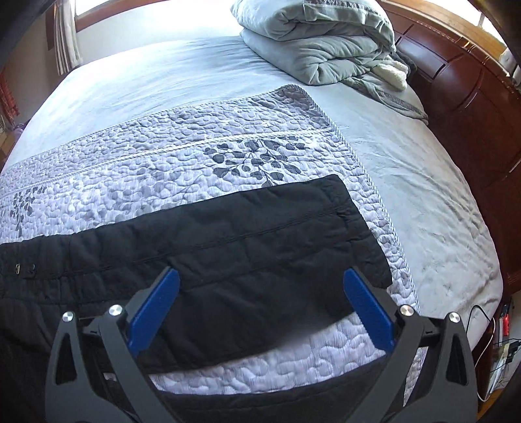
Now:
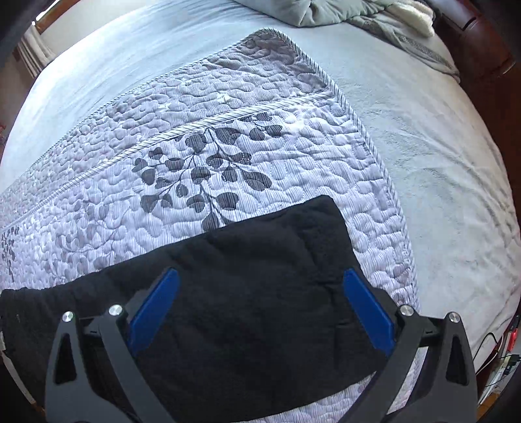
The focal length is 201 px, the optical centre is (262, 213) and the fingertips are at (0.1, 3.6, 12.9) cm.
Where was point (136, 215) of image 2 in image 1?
[209, 178]
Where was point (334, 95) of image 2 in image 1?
[334, 130]
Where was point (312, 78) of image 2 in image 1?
[320, 119]
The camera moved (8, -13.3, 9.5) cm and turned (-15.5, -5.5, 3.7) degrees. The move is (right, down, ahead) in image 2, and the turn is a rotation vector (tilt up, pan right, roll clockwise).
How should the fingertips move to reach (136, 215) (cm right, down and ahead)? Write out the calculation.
Match in image 1: (209, 178)
Lens distortion: noticeable, but triangulation still works here
Corrected for the turn = (209, 178) rotated by (15.5, 5.5, -3.7) degrees = (222, 122)
Shift in y = 122 - 215 = -93 px
Pixels from centre = 122 - 213 = -91 px
Depth = (focal length · move down - pixels from centre · move ahead) / shift = (201 · (-13.3) - (-91) · 9.5) / (-93) = (-2673.3 - (-864.5)) / (-93) = -1808.8 / (-93) = 19.4 cm
Right of the camera ≈ -14.3 cm
Down from the camera ≈ 0.1 cm
From the fingertips = (right, down, depth) - fingertips = (-14.3, 0.1, 19.4) - (0.1, 3.6, 12.9) = (-14.4, -3.5, 6.5) cm
Between the fingers? no
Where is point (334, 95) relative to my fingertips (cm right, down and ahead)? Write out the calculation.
Match in image 1: (334, 130)
Lens distortion: noticeable, but triangulation still works here
Corrected for the turn = (334, 130) rotated by (15.5, 5.5, -3.7) degrees = (363, 44)
Shift in y = 44 - 95 = -51 px
Pixels from centre = 44 - 213 = -169 px
Depth = (focal length · move down - pixels from centre · move ahead) / shift = (201 · (-13.3) - (-169) · 9.5) / (-51) = (-2673.3 - (-1605.5)) / (-51) = -1067.8 / (-51) = 20.9 cm
Right of the camera ≈ 9.0 cm
Down from the camera ≈ -14.9 cm
From the fingertips = (right, down, depth) - fingertips = (9.0, -14.9, 20.9) - (0.1, 3.6, 12.9) = (8.9, -18.5, 8.0) cm
Between the fingers? no
